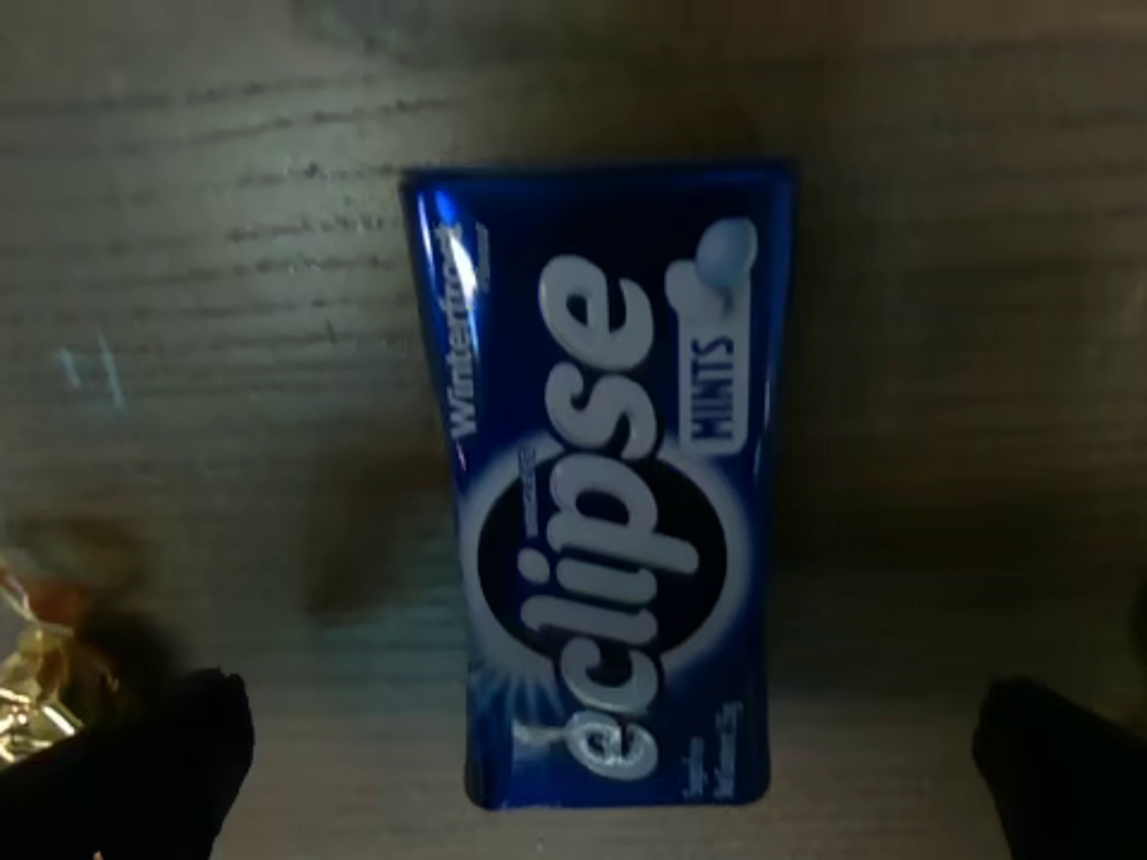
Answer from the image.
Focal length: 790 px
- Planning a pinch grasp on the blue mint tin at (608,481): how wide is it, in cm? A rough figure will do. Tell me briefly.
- The span of the blue mint tin at (608,481) from edge to edge is 3 cm.
